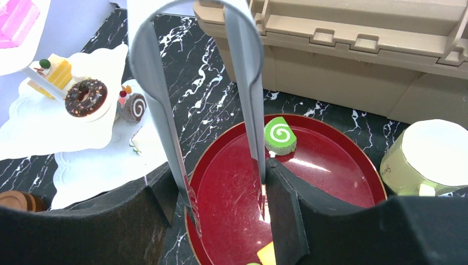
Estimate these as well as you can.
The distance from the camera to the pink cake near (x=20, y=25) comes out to 0.27 m.
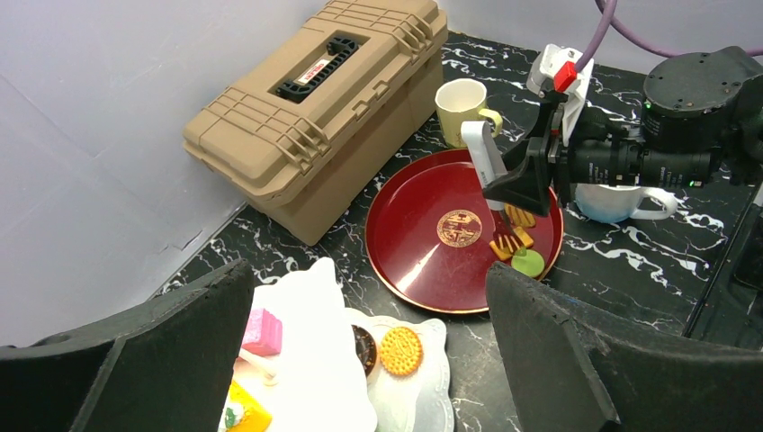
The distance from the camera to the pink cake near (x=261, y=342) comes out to 0.29 m.
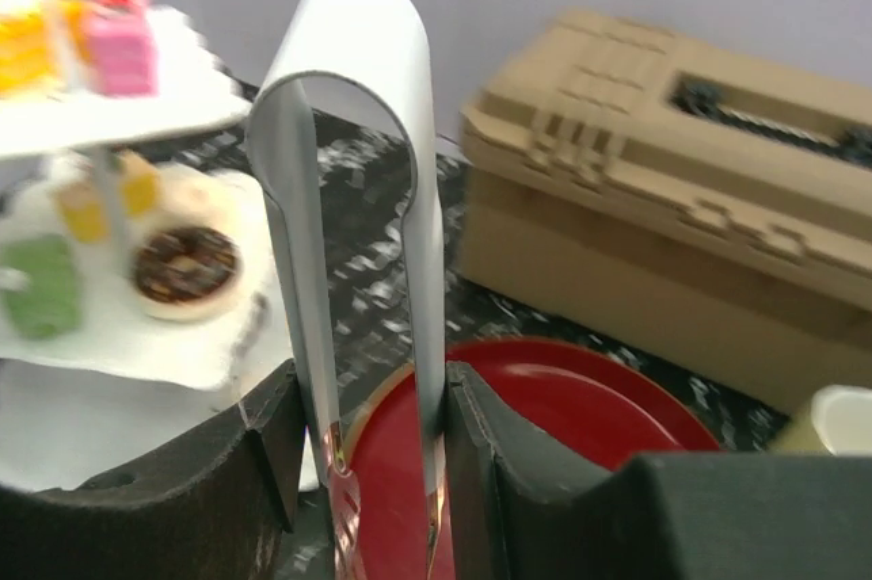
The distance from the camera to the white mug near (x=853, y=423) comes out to 0.37 m.
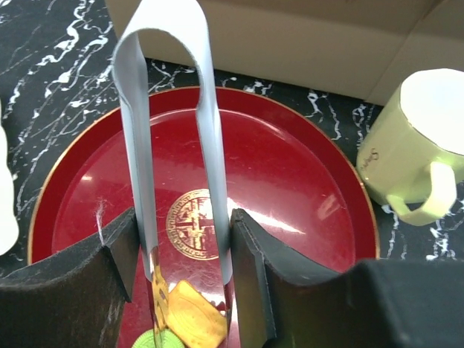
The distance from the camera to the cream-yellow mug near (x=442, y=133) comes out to 0.22 m.
